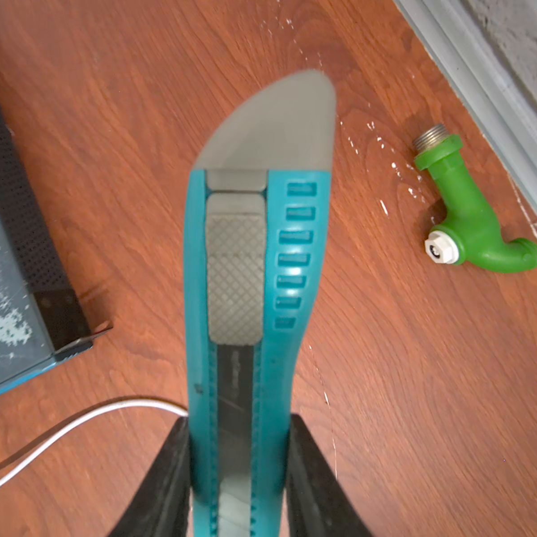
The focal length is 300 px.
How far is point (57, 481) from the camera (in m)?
0.240
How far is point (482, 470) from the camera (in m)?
0.211
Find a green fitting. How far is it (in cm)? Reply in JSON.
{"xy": [465, 237], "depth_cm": 19.4}
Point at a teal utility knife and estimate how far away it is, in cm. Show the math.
Pixel: (259, 177)
Edge pixels: (185, 298), (311, 308)
Size in the image = √((311 - 185)² + (308 - 298)²) = 126 px
Physical size ≈ 3.1 cm
Distance from the camera = focal length · physical size / size in the image = 300 · 3.1 / 126 = 7.4 cm
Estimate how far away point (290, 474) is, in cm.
8.5
